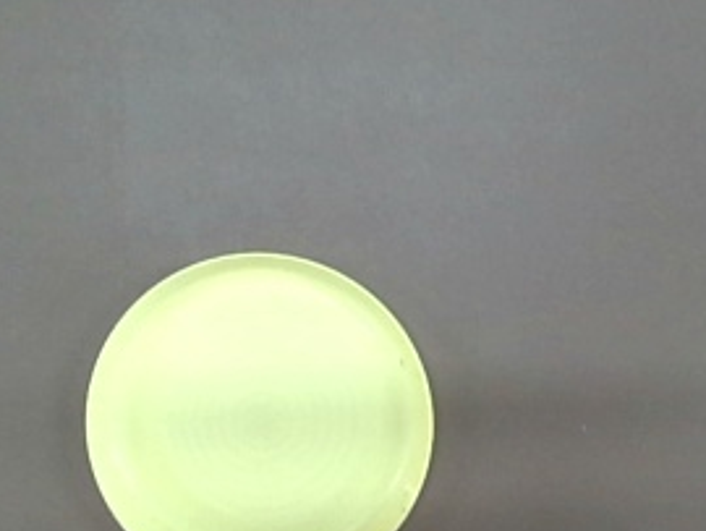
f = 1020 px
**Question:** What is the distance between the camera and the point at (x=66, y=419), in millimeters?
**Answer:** 554 mm.

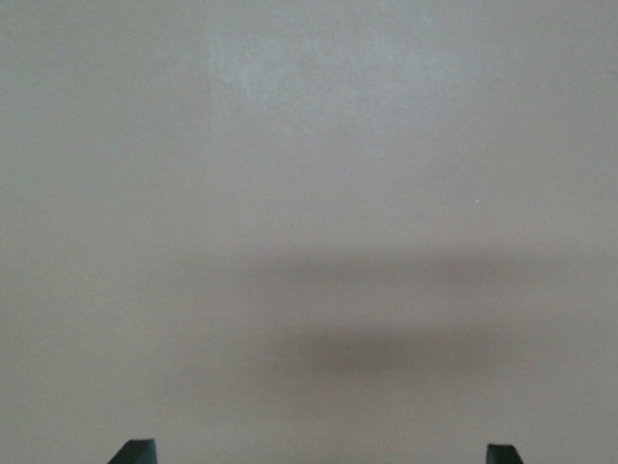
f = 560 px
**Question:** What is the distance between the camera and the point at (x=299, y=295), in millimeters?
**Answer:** 548 mm.

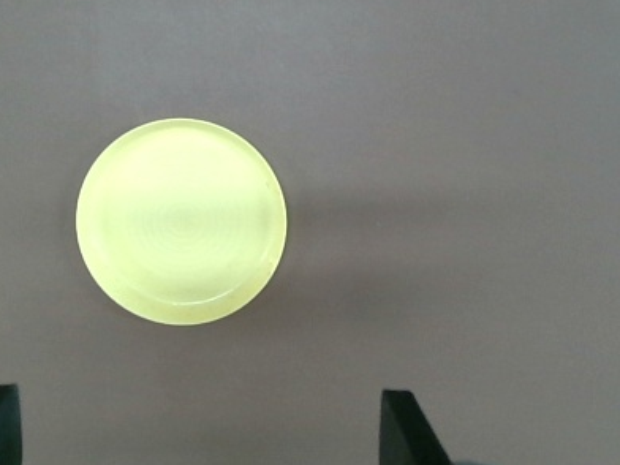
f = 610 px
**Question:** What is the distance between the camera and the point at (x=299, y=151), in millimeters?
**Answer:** 549 mm.

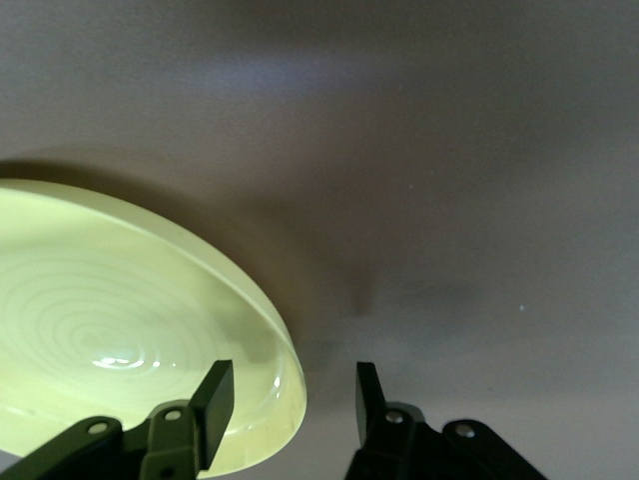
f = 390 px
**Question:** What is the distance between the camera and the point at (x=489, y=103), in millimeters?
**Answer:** 107 mm.

